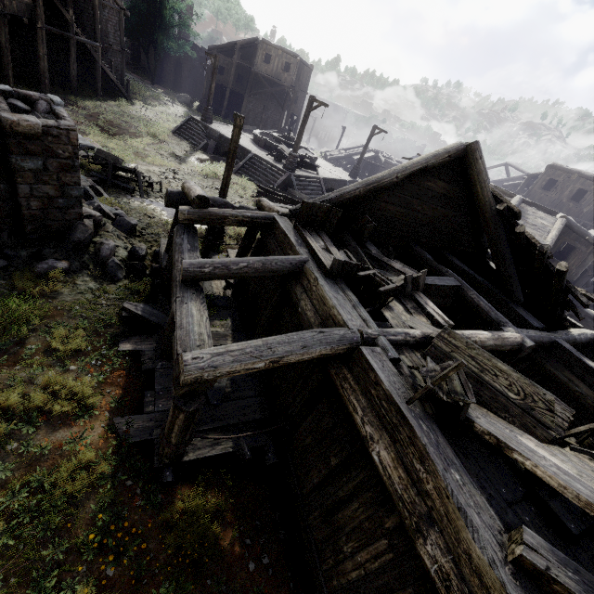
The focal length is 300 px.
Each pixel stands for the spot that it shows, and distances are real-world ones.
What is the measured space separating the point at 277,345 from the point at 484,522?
2.82 m

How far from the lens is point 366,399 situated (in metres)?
4.07

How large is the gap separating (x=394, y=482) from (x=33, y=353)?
665cm

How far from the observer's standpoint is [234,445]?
569 cm

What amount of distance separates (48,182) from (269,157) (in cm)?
1818

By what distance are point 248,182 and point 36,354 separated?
17069 mm

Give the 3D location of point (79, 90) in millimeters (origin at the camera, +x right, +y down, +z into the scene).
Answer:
(-17965, -17046, 24516)

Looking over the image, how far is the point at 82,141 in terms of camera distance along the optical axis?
15586 millimetres

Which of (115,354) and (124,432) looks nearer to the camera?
(124,432)

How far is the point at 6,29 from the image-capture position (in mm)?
18125

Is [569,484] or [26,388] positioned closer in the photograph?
[569,484]

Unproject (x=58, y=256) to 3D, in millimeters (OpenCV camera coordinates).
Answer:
(-6344, -1076, 7914)

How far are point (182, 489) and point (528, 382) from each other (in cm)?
557

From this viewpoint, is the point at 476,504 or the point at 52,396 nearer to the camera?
the point at 476,504

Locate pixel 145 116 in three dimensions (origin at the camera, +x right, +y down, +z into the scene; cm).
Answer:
(-1336, -1589, 2614)

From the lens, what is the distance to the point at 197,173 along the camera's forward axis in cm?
1888

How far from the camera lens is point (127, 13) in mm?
27000

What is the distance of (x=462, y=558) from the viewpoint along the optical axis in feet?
9.25

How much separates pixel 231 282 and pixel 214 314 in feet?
5.70

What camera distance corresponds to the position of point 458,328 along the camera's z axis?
41.4 ft

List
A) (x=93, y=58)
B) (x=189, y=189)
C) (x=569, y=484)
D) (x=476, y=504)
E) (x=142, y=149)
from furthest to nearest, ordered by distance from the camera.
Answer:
1. (x=93, y=58)
2. (x=142, y=149)
3. (x=189, y=189)
4. (x=476, y=504)
5. (x=569, y=484)

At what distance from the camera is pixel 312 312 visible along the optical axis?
17.7ft

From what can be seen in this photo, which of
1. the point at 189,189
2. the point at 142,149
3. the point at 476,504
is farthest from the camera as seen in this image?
the point at 142,149
